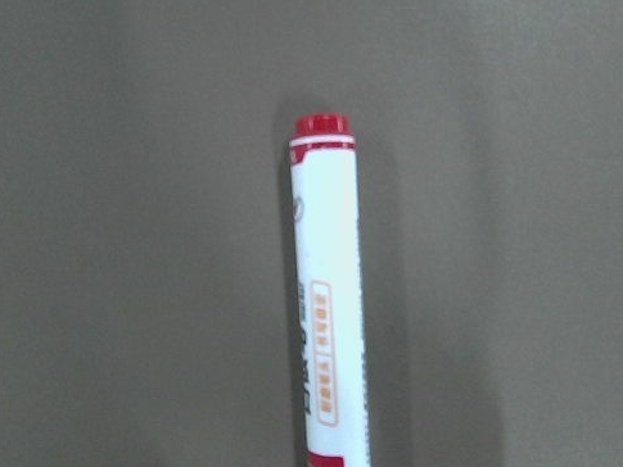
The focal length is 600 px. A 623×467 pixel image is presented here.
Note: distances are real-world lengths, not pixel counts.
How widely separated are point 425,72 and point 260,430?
102 mm

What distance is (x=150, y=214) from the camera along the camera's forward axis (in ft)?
0.509

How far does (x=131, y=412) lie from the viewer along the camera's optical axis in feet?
0.507

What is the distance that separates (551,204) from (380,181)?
0.145ft

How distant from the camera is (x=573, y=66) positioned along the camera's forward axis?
15.4 cm

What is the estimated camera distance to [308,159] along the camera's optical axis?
0.466 feet

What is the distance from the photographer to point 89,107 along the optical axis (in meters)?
0.156

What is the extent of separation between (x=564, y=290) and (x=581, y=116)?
45mm

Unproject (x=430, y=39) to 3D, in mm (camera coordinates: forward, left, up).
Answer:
(154, -30, 50)

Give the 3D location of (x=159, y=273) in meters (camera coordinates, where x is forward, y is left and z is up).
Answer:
(0.155, 0.039, -0.011)

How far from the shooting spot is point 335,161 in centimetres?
14.2

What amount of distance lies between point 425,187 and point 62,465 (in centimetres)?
12.0

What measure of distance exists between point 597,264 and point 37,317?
146mm

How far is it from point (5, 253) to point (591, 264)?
0.498 ft

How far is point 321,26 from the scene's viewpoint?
0.155 m

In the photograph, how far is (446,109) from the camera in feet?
0.505

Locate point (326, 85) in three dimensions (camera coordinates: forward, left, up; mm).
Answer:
(155, -4, 38)

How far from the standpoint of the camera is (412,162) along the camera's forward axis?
0.505 ft
